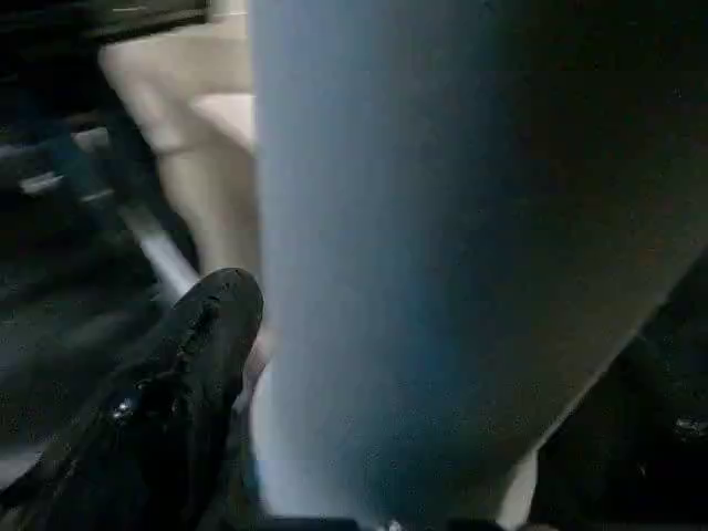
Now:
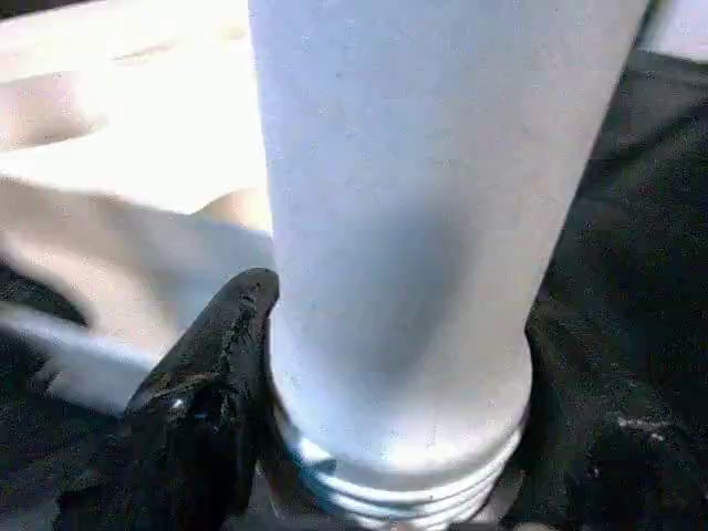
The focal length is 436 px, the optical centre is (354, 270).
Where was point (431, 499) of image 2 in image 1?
out of view
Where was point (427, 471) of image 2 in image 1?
out of view
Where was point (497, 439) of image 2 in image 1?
out of view
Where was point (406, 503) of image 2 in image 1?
out of view
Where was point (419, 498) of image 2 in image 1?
out of view
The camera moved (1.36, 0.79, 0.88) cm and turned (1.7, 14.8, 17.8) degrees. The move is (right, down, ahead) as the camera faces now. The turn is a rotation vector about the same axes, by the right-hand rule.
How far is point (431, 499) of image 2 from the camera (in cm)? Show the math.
Match in image 1: out of view, so can't triangulate
Depth by eye ≈ 7.3 cm
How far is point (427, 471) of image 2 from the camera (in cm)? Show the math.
Match in image 1: out of view, so can't triangulate
Depth by eye ≈ 7.2 cm
